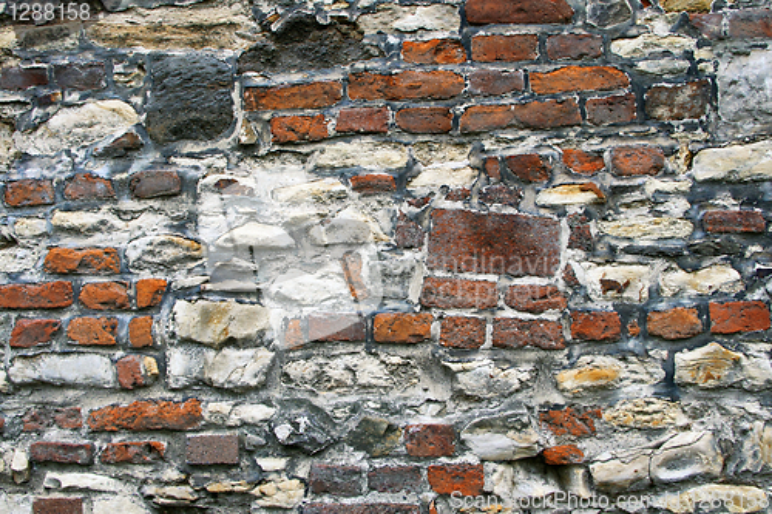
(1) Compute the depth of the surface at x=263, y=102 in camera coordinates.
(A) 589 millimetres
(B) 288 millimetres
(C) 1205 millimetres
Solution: (C)
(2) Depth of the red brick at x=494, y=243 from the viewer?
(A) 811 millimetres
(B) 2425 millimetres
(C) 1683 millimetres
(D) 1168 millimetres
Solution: (D)
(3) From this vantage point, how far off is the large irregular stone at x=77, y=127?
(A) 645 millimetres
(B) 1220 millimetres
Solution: (B)
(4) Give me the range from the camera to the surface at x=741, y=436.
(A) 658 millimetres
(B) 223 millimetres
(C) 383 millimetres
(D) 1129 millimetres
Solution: (D)
